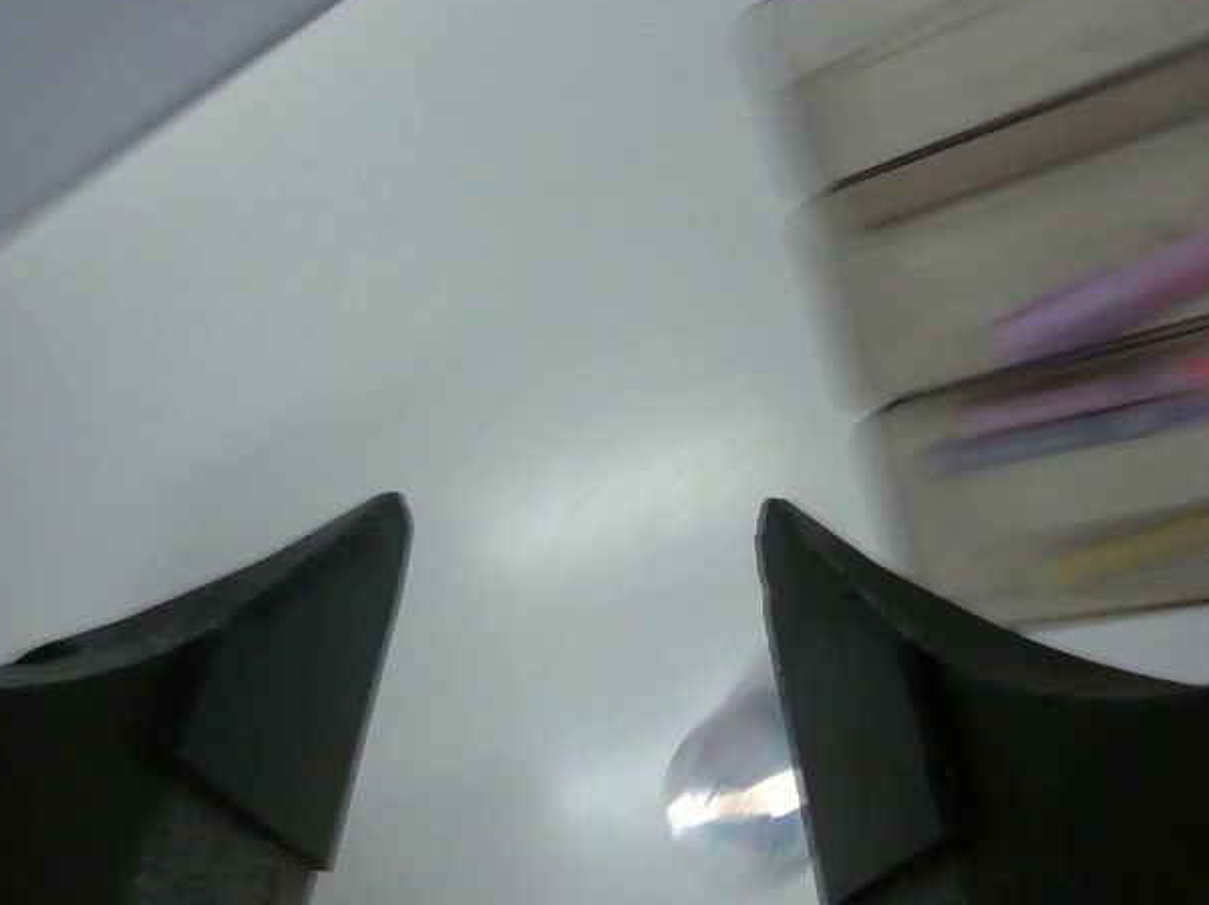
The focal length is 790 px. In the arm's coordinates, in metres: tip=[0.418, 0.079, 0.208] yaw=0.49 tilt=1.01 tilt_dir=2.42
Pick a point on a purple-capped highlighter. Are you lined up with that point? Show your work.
Purple-capped highlighter: at (1111, 302)
Where the gripper would land if it went straight down: (839, 480)
Error right in the picture ≈ 0.094 m
Error up in the picture ≈ 0.063 m
Picture right, in the arm's axes = (cos(yaw), sin(yaw)) = (cos(0.49), sin(0.49)) = (0.882, 0.471)
Picture up, in the arm's axes = (-sin(yaw), cos(yaw)) = (-0.471, 0.882)
Move = error right × picture right + error up × picture up = 0.094 × (0.882, 0.471) + 0.063 × (-0.471, 0.882) = (0.053, 0.100) m
Target = tip + move = (0.418, 0.079) + (0.053, 0.100) = (0.471, 0.179) m
Distance to move = √(0.053² + 0.100²) = 0.113 m
Lined up (within 0.02 m)? 0.113 ≥ 0.02, so no
